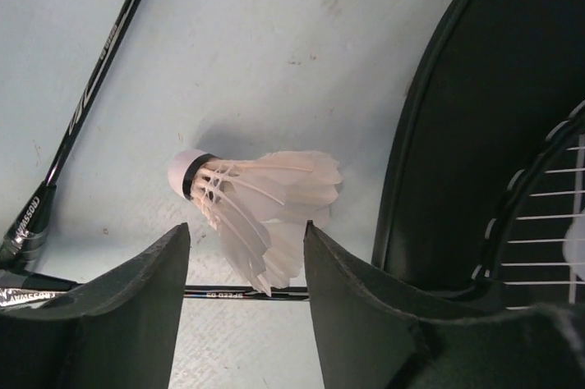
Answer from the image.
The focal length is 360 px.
The approach depth from the fingertips to the shuttlecock is about 10 mm.
From the fingertips, the distance to the racket comes to 121 mm.
The gap between the jaw tips and the black bag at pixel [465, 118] is about 97 mm.
